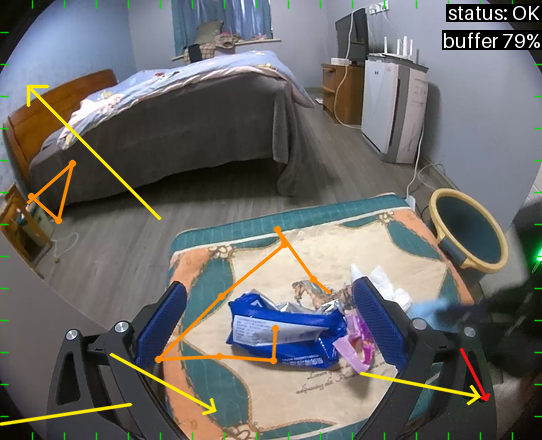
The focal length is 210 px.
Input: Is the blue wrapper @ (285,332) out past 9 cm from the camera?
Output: Yes
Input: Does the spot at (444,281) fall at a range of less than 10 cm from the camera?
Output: No
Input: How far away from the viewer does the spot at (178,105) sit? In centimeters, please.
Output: 64.7 cm
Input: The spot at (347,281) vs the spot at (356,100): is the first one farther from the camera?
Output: No
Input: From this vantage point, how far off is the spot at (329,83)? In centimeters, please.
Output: 141.8 cm
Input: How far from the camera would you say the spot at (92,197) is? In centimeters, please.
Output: 90.3 cm
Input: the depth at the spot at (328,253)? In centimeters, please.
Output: 34.5 cm
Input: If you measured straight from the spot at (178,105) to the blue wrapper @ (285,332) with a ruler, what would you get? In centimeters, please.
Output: 81.0 cm
